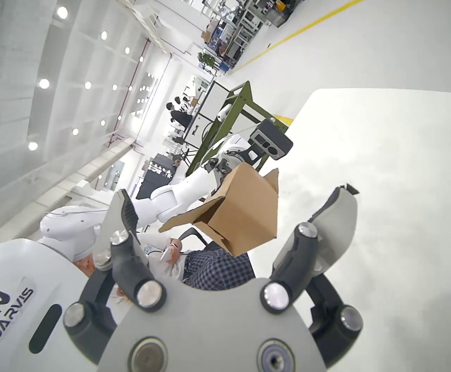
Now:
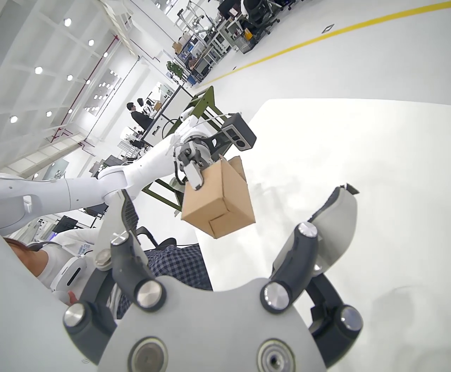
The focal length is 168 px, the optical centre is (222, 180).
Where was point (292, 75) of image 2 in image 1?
[338, 44]
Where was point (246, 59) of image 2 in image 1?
[280, 34]
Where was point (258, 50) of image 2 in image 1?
[293, 21]
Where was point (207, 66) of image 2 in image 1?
[238, 48]
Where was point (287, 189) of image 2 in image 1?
hidden
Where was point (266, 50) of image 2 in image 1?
[303, 19]
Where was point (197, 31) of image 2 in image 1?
[225, 14]
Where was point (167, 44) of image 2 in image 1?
[195, 36]
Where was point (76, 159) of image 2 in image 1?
[130, 159]
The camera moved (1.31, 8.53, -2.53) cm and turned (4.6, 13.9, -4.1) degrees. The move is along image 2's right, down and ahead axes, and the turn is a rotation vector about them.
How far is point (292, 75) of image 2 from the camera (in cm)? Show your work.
Match in image 1: (338, 44)
Lens distortion: too large to triangulate
Depth by eye: about 178.9 cm
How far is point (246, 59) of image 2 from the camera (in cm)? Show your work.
Match in image 1: (280, 34)
Lens distortion: too large to triangulate
Depth by eye: about 318.0 cm
